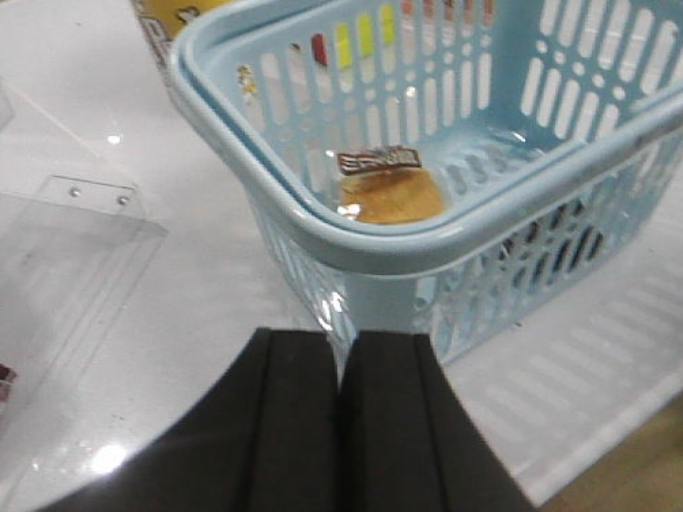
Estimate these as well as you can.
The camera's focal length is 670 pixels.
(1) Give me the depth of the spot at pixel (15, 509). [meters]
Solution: approximately 0.410 meters
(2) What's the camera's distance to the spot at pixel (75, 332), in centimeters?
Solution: approximately 49.1 centimeters
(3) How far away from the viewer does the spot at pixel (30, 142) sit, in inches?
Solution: approximately 25.1 inches
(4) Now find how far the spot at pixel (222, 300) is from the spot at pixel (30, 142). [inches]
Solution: approximately 11.3 inches
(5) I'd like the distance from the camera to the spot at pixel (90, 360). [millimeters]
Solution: approximately 476 millimeters
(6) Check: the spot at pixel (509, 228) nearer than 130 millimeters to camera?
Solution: no
